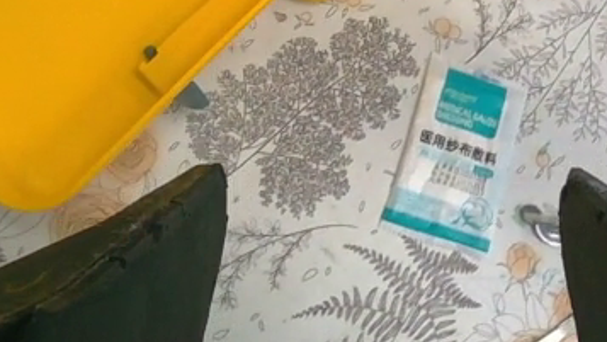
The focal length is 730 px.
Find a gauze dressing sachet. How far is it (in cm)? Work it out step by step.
Pixel: (456, 160)
Endpoints: (434, 237), (482, 76)
Span in pixels = √((482 - 434)² + (237 - 76)²) = 168 px
Physical span ≈ 9.4 cm
Depth = focal length × physical span / span in pixels = 730 × 9.4 / 168 = 40.8 cm
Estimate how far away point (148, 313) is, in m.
0.104
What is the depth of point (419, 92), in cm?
40.7
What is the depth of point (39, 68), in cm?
30.3
